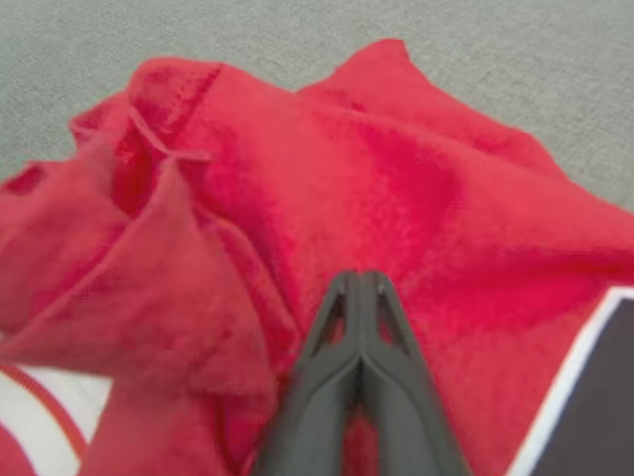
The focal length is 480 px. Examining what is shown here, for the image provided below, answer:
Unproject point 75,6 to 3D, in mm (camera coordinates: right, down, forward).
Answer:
(-141, -136, 297)

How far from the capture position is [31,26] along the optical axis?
28.7 cm

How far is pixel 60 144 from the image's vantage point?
0.679ft

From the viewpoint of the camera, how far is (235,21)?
0.851ft

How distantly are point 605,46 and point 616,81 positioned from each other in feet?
0.10

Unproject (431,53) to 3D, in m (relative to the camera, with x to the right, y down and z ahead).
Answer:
(0.052, -0.085, 0.218)

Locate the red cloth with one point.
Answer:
[427,178]

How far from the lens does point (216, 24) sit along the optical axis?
0.26 m

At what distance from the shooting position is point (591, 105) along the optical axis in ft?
0.59

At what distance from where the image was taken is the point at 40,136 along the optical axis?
0.21m

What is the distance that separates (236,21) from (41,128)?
0.11 m

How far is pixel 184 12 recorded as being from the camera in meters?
0.27

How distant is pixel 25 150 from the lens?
0.21m
